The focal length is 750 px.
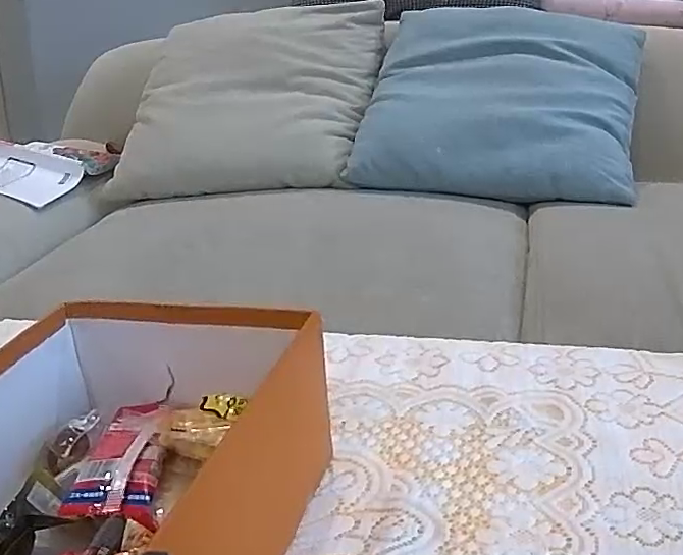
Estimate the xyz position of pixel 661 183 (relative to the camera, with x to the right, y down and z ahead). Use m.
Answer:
(0.522, -0.166, 1.180)

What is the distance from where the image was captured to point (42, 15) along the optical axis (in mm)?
1762

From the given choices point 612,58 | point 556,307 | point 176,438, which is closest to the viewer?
point 176,438

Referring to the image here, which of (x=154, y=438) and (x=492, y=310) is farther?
(x=492, y=310)

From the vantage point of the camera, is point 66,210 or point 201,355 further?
point 66,210

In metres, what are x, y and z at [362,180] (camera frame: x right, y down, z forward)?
(0.032, -0.150, 1.179)

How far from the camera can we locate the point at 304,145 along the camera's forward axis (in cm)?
121.4

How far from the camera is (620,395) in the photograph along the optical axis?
0.61 m

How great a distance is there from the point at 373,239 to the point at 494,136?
27.7 cm

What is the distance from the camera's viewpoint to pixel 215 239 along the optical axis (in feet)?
3.35

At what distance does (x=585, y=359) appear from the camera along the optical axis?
67.3 cm

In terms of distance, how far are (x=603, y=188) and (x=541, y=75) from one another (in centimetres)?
23.4

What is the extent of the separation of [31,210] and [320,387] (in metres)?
0.86

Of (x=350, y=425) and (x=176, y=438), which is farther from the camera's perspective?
(x=350, y=425)

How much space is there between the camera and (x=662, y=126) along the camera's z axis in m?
1.25

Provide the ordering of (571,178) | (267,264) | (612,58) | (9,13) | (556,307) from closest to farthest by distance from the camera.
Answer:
(556,307), (267,264), (571,178), (612,58), (9,13)

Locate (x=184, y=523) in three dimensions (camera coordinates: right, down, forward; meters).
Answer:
(-0.071, 0.108, 0.324)

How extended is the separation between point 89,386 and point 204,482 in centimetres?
28.9

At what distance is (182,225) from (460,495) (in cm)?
69.6

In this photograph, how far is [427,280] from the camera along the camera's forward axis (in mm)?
879

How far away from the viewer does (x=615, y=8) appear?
54.65 inches

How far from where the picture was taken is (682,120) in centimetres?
124.2

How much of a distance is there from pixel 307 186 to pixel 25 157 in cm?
55.2
